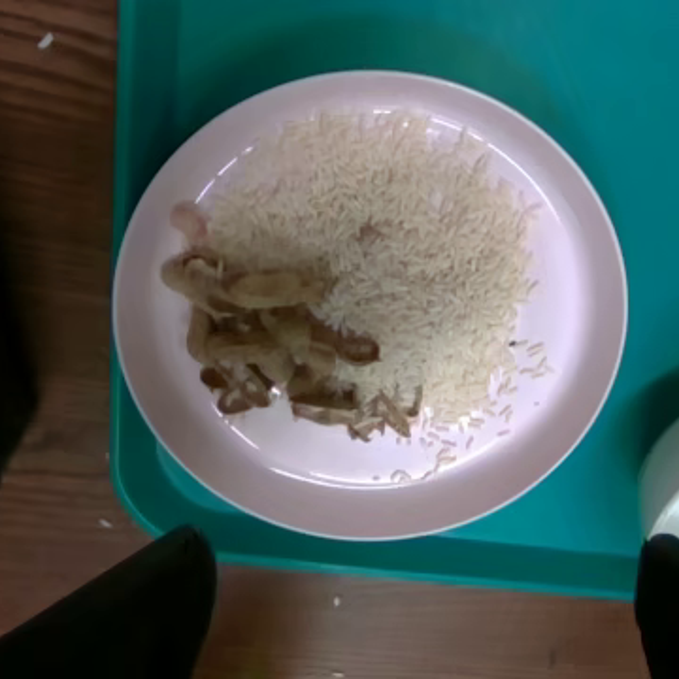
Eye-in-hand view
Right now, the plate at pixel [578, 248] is 16 cm from the gripper tips.
